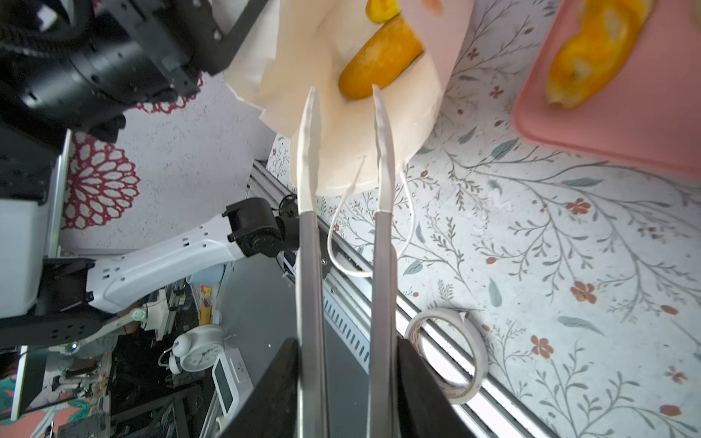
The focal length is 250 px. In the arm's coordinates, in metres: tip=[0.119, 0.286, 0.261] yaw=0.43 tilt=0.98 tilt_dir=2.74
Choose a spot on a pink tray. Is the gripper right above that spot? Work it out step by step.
Pink tray: at (636, 123)
Going straight down, the gripper lands at: (345, 352)
Offset right in the picture ≈ 0.115 m
Offset up in the picture ≈ 0.142 m
Picture right, in the arm's axes = (cos(yaw), sin(yaw)) = (cos(0.43), sin(0.43)) = (0.909, 0.417)
Picture up, in the arm's axes = (-sin(yaw), cos(yaw)) = (-0.417, 0.909)
Move = offset right × picture right + offset up × picture up = 0.115 × (0.909, 0.417) + 0.142 × (-0.417, 0.909) = (0.045, 0.177) m
New position = tip + move = (0.119, 0.286) + (0.045, 0.177) = (0.164, 0.463) m
Length of the move = √(0.045² + 0.177²) = 0.183 m
Lined up (within 0.02 m)? 0.183 ≥ 0.02, so no
